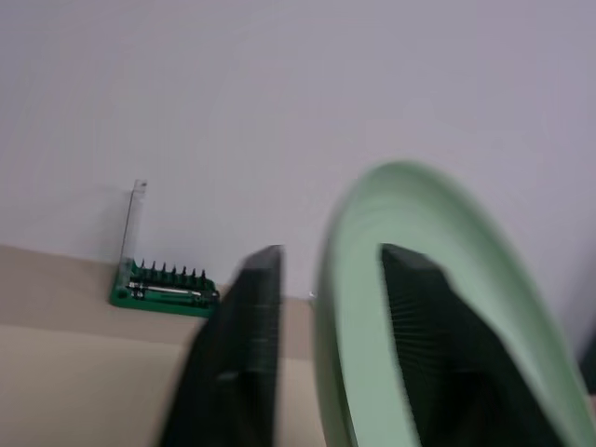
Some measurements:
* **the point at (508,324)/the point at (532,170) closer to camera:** point at (508,324)
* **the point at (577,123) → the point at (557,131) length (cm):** 5.3
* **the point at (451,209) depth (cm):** 20.4
